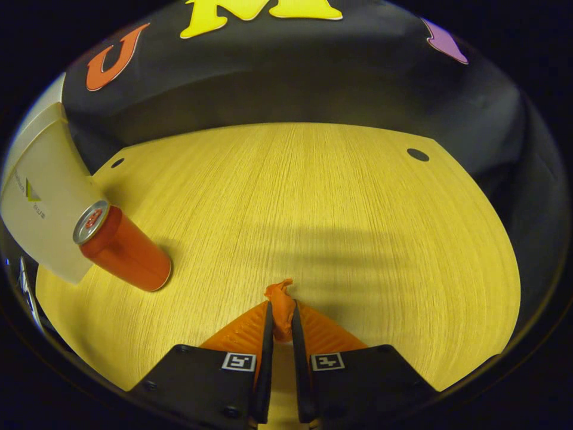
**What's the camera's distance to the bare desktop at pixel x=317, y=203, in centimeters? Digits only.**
24.0

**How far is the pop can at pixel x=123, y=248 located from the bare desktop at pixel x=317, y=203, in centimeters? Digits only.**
22.2

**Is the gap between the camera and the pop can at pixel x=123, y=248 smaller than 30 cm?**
Yes

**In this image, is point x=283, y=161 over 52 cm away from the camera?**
No

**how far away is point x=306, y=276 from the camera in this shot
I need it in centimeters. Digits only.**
17.6

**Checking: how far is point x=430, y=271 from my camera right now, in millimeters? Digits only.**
162

